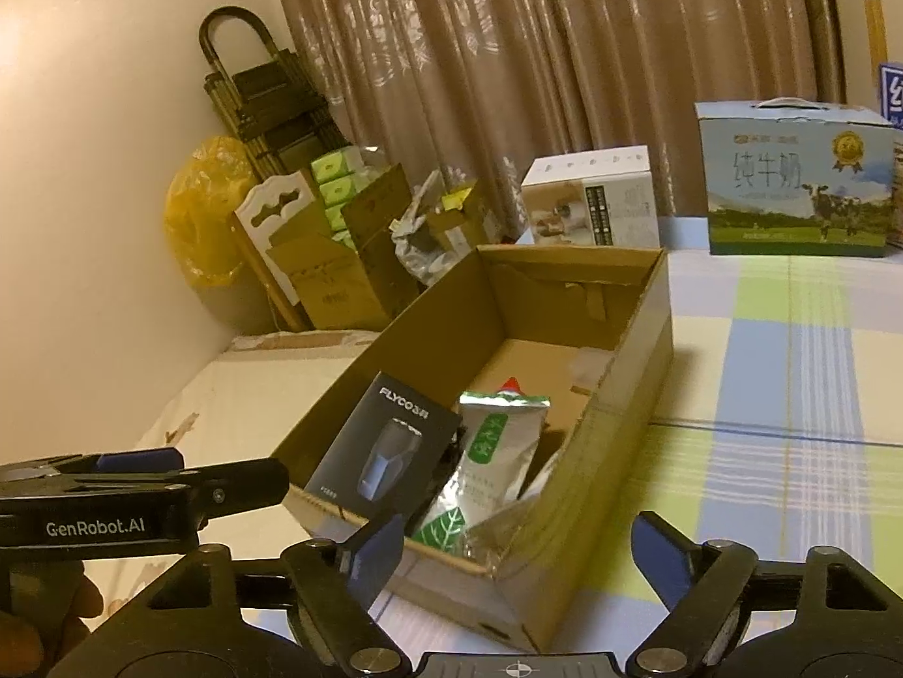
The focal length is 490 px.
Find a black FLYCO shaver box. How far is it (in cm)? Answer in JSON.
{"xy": [379, 464], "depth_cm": 35.2}
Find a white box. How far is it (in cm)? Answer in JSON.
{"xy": [585, 196], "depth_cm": 60.6}
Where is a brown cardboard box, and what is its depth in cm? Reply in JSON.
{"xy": [347, 288], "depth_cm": 119.6}
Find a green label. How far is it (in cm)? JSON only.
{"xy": [484, 444], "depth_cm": 37.7}
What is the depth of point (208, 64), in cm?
115.2
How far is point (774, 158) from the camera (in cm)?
49.4
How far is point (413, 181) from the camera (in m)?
1.707
